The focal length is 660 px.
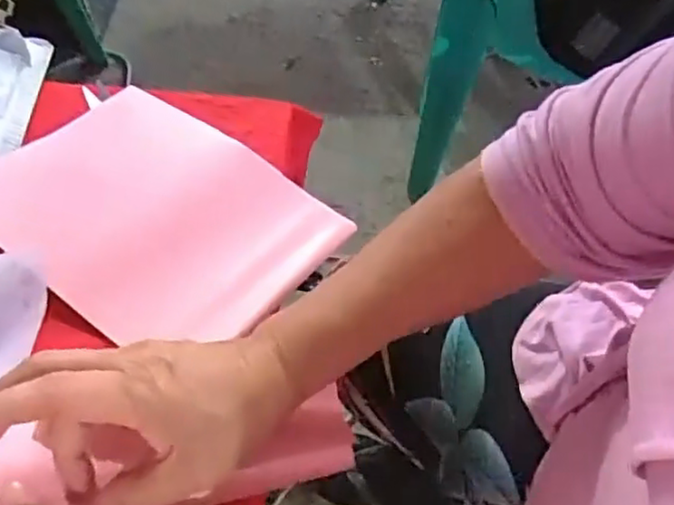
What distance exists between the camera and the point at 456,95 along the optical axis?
1.119 meters

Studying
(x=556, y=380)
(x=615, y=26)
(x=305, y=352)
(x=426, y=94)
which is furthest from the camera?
(x=426, y=94)

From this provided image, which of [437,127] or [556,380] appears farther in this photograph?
[437,127]

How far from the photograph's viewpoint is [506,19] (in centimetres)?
97.4

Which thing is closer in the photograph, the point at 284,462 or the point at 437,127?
the point at 284,462

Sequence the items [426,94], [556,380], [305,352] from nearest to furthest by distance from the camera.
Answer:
[305,352] → [556,380] → [426,94]

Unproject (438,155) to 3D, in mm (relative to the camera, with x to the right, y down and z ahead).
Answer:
(199, -190, 1254)

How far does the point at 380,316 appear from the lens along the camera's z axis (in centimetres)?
34.5

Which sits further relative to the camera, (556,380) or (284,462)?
(556,380)

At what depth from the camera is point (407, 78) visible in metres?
1.339

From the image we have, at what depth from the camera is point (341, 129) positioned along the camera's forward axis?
1159mm

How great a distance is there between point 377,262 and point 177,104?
0.311m

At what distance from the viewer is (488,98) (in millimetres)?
1157

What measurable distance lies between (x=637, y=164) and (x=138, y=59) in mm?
1302

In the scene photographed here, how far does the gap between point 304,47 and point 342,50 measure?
11.1 centimetres

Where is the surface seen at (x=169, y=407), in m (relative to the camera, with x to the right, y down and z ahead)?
(-0.072, 0.067, 0.304)

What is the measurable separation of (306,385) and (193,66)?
4.006 feet

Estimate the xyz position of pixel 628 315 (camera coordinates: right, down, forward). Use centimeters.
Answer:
(19.1, 4.0, 41.9)

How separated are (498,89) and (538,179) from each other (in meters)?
0.877

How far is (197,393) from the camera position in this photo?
310 mm

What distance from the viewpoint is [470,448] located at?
437mm

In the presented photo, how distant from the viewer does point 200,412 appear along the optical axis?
1.012ft

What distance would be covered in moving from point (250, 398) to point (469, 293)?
12.5 centimetres
